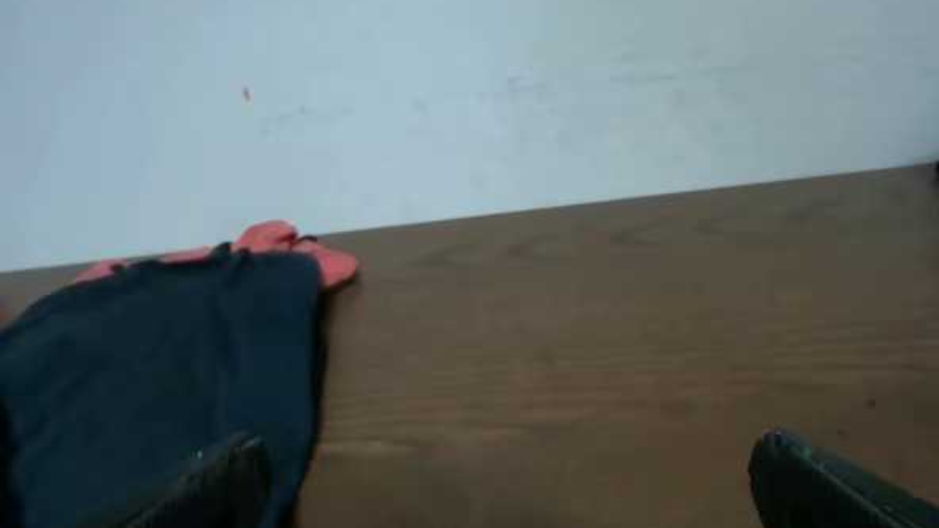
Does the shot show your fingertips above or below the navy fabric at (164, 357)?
In the shot, the fingertips are below the navy fabric at (164, 357).

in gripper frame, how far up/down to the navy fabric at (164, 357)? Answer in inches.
Go 5 in down.

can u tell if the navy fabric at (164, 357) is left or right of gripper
Confirmed: left.

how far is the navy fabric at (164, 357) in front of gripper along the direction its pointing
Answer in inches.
9 in from the fingertips.

